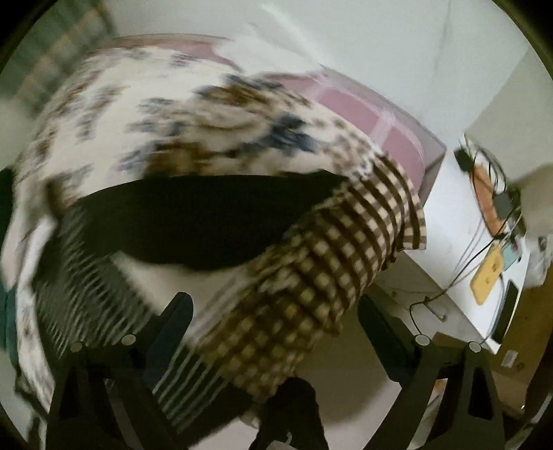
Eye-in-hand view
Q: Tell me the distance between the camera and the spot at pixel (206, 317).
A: ~315 millimetres
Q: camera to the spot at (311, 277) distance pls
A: ~310 millimetres
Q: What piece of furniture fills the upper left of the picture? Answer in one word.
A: Bed
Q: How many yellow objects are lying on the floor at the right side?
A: One
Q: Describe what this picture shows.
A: A gripper's dark fingers reach toward a bed with floral and checked fabric and dark clothing on it, beside a pale floor where cables and small items lie.
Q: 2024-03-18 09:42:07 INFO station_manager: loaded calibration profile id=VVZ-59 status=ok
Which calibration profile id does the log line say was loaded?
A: VVZ-59
